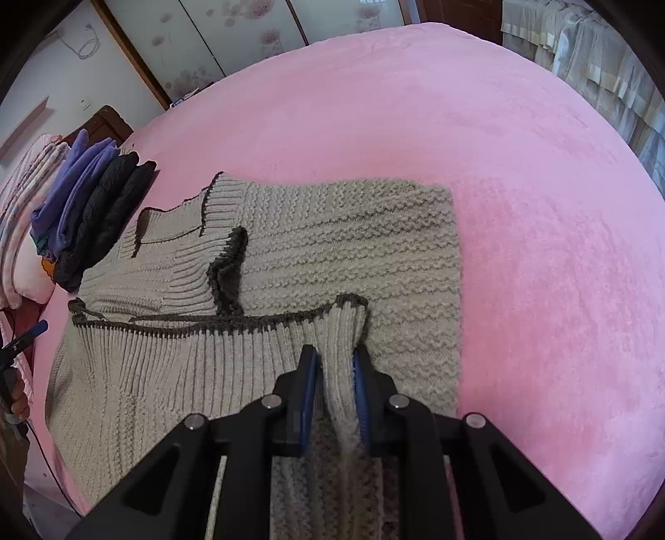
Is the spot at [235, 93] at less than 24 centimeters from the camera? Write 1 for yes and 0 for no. 0
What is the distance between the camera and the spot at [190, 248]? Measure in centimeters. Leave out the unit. 19.2
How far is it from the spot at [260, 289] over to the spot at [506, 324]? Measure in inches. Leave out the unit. 5.6
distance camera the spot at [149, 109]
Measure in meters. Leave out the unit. 1.330
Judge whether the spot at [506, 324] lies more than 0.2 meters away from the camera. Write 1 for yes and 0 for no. 0
